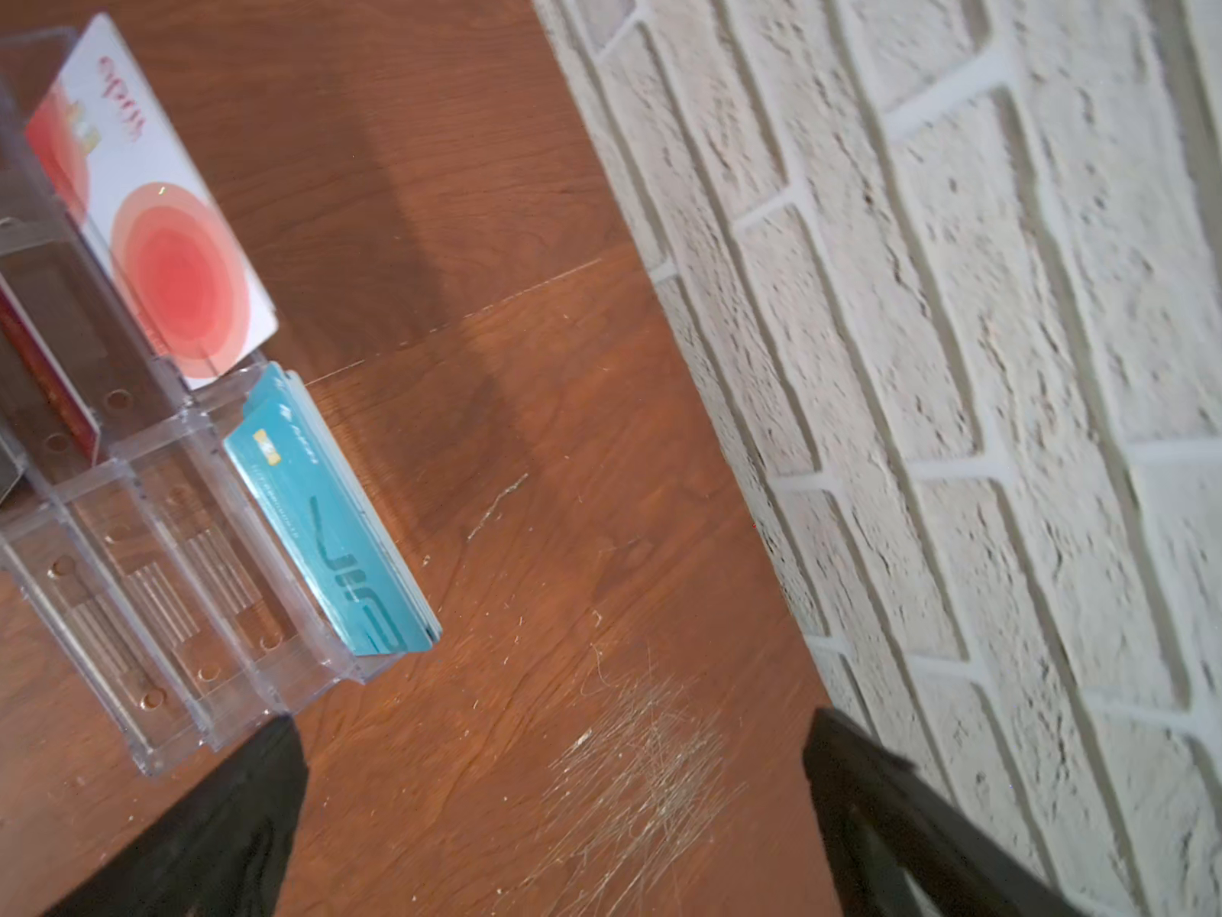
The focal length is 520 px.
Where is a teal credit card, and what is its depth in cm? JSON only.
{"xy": [282, 447], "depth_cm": 16.1}
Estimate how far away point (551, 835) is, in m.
0.299
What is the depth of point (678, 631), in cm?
36.0
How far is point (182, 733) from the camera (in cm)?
22.1
